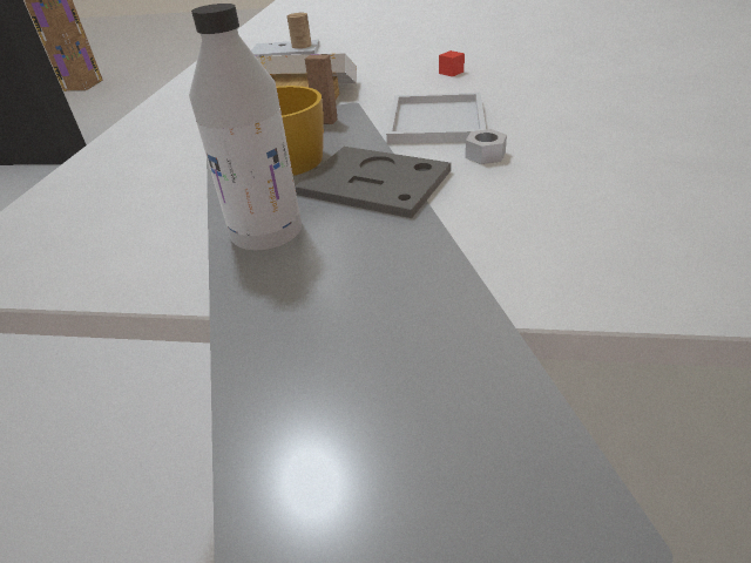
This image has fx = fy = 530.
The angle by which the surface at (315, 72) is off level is 90 degrees.
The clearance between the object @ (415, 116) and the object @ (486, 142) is 1.4 cm.
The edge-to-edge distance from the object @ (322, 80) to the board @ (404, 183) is 8.8 cm.
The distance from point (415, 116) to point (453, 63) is 16.5 cm.
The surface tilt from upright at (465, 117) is 90 degrees.
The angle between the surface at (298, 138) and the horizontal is 84 degrees.
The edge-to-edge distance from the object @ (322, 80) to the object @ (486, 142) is 18.3 cm.
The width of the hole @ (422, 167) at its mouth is 1.9 cm.
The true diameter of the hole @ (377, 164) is 3.7 cm.
